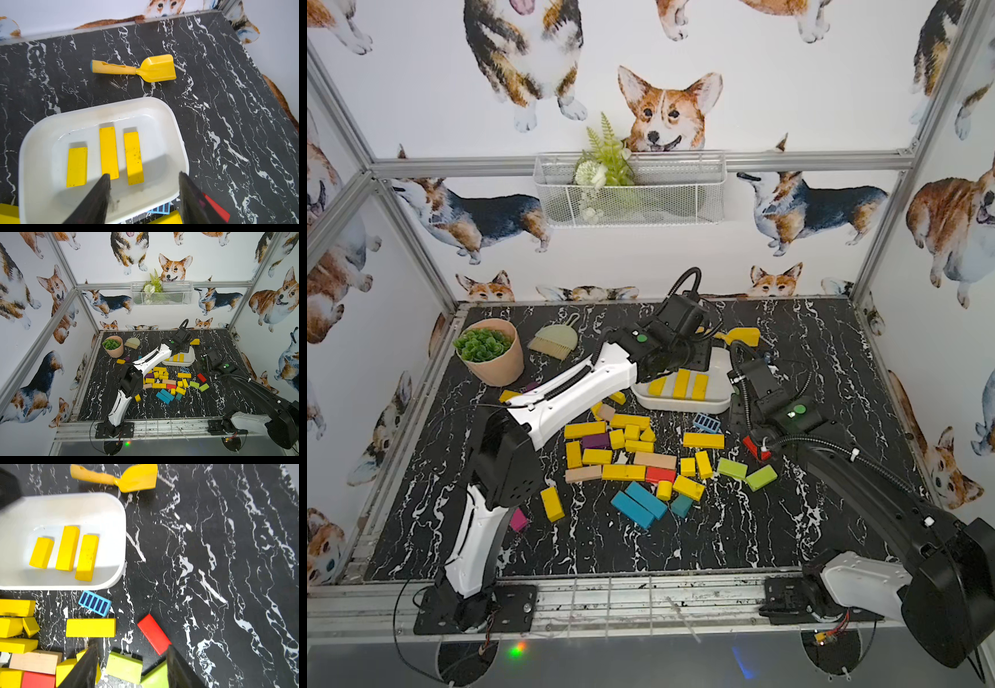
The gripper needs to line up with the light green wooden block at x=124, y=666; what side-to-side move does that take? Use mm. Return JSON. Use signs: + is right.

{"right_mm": -15}

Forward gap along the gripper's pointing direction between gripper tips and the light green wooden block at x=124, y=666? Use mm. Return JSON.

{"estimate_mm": 69}

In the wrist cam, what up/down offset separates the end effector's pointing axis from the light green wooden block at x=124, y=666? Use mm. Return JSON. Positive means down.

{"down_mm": 133}

